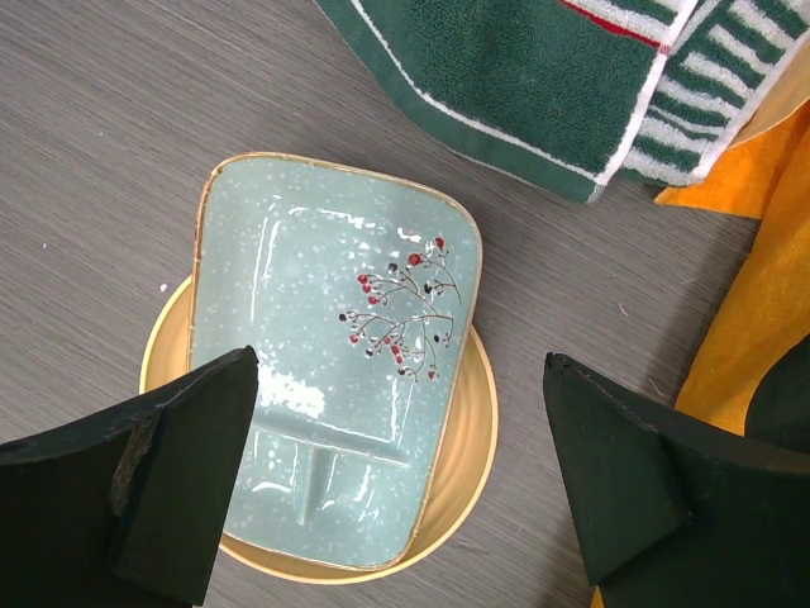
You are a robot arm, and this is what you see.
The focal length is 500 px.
**Is the tan plate at (471, 436) on the gripper's right or left side?
A) right B) left**
A

**Question for the scene: gripper goes 7 cm ahead in its facing direction — is the tan plate at (471, 436) still beyond it?
A) Yes B) No**
B

